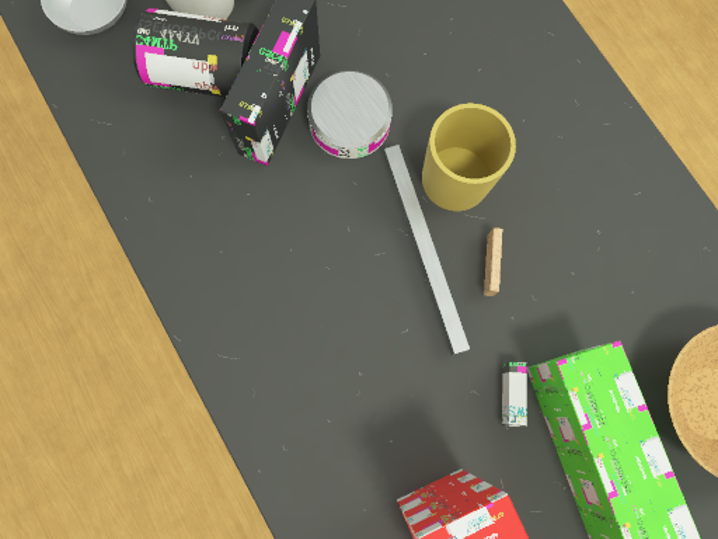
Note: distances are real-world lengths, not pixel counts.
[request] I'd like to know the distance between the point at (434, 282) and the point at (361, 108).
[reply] Around 18.7 cm
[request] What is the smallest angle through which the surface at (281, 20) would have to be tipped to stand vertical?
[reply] Around 90 degrees
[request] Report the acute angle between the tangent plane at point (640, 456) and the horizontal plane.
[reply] Around 0 degrees
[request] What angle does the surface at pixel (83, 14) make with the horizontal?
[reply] Around 0 degrees
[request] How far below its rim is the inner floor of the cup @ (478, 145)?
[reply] Around 8.0 cm
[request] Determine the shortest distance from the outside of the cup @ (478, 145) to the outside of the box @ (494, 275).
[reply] Around 3.1 cm
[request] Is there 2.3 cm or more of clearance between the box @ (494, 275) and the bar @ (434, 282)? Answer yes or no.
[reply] Yes
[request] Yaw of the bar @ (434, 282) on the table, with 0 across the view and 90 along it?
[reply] Around 73 degrees
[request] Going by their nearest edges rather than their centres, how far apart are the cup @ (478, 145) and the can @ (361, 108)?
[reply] Around 4.7 cm
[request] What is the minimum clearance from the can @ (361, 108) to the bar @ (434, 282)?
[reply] Around 0.9 cm
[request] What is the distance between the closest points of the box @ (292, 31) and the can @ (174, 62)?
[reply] Around 0.7 cm
